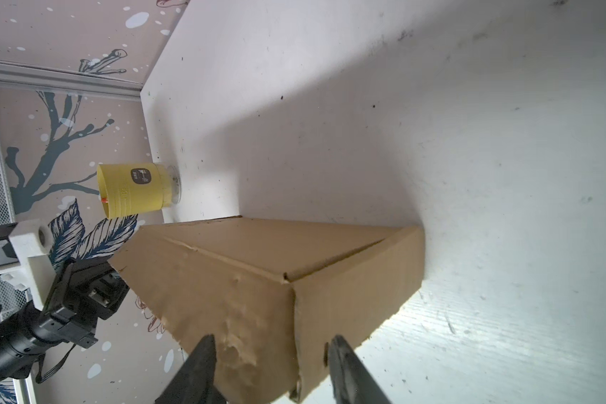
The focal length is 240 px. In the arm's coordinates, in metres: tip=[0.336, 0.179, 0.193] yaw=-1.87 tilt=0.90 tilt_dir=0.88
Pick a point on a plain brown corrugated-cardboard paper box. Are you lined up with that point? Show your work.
Plain brown corrugated-cardboard paper box: pixel (275, 285)
Spot straight below the gripper: (300, 328)
Offset right in the image: about -0.014 m
Offset up in the image: about 0.015 m
Image right, in the arm's axes = (cos(yaw), sin(yaw)) = (cos(-1.87), sin(-1.87)) = (-0.295, -0.956)
Image up, in the arm's axes = (-sin(yaw), cos(yaw)) = (0.956, -0.295)
Move = offset right * image right + offset up * image up = -0.014 * (-0.295, -0.956) + 0.015 * (0.956, -0.295) = (0.018, 0.009) m
New position = tip + move = (0.336, 0.179) + (0.018, 0.009) = (0.354, 0.188) m
Length of the move = sqrt(0.018^2 + 0.009^2) = 0.02012 m
Lined up (within 0.02 m)? 0.02012 >= 0.02, so no
